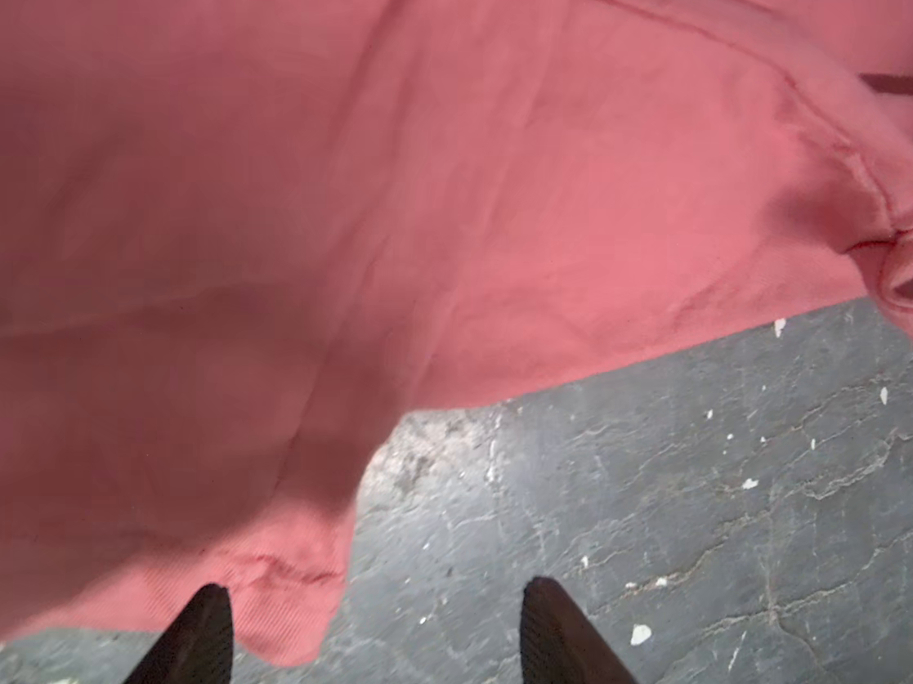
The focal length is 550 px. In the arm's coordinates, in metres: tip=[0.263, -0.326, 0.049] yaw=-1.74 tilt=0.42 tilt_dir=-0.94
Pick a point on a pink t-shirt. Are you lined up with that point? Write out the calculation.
Pink t-shirt: at (190, 182)
Spot straight below the gripper: (335, 537)
Gap right in the image ≈ -0.027 m
Gap up in the image ≈ 0.070 m
Image right, in the arm's axes = (cos(yaw), sin(yaw)) = (cos(-1.74), sin(-1.74)) = (-0.168, -0.986)
Image up, in the arm's axes = (-sin(yaw), cos(yaw)) = (0.986, -0.168)
Move = gap right × image right + gap up × image up = -0.027 × (-0.168, -0.986) + 0.070 × (0.986, -0.168) = (0.074, 0.015) m
Target = tip + move = (0.263, -0.326) + (0.074, 0.015) = (0.337, -0.311) m
Distance to move = √(0.074² + 0.015²) = 0.076 m
Lined up (within 0.02 m)? 0.076 ≥ 0.02, so no
